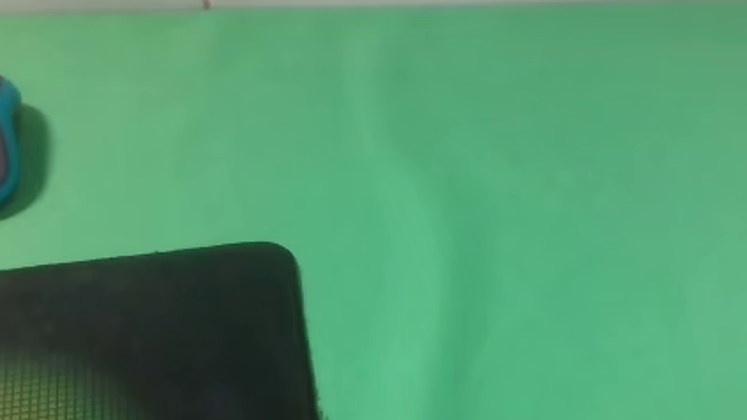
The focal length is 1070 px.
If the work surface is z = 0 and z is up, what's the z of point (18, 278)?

0.0 cm

